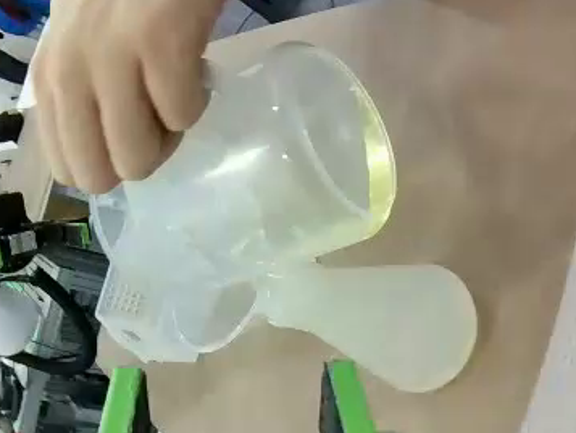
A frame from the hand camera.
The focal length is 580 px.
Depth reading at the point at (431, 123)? 54.3 centimetres.
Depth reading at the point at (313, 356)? 57.2 centimetres.
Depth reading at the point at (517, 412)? 39.1 centimetres.
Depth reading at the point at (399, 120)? 57.7 centimetres.
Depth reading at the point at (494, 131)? 48.5 centimetres.
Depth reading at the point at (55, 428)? 191.8 centimetres.
